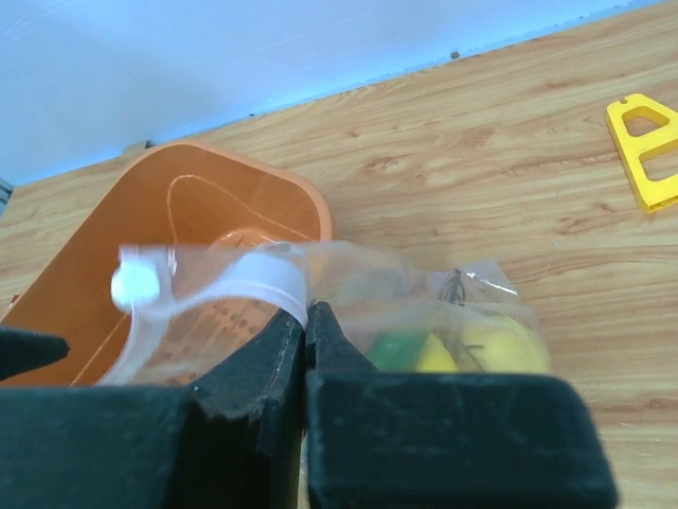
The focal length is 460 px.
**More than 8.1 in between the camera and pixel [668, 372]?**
yes

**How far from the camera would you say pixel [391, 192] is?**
around 21.1 in

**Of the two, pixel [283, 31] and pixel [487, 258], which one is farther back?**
pixel [283, 31]

